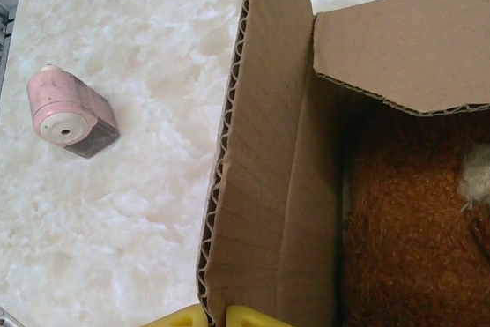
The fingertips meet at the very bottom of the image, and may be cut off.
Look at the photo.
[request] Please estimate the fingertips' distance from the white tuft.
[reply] My estimate: 19.9 centimetres.
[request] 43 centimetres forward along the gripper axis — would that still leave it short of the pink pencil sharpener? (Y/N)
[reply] N.
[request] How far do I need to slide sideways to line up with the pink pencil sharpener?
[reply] Just about 14.5 centimetres to the left.
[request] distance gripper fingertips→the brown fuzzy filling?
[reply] 15.9 centimetres in a straight line.
